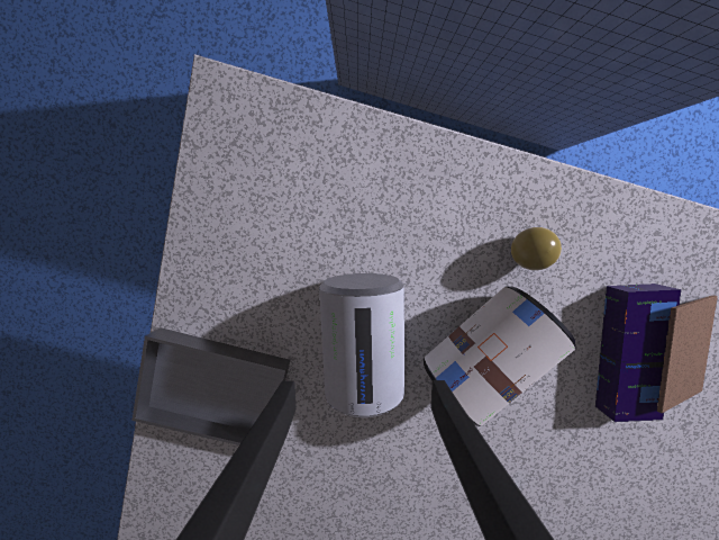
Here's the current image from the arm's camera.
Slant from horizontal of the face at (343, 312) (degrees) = 24
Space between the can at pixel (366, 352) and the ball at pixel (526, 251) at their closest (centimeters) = 10.7
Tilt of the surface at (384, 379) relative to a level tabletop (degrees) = 27
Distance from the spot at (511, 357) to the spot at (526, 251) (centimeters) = 9.3
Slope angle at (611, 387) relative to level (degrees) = 90
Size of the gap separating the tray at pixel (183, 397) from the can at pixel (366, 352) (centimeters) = 4.1
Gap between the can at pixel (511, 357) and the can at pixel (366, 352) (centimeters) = 2.0
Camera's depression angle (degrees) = 80
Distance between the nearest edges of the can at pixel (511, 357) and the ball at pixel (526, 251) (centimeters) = 2.1
